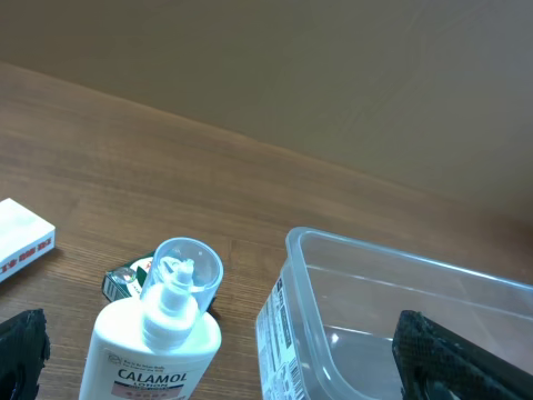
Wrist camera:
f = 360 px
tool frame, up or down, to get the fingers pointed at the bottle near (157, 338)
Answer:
Down
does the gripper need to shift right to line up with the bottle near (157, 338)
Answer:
No
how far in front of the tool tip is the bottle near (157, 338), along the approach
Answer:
4.1 centimeters
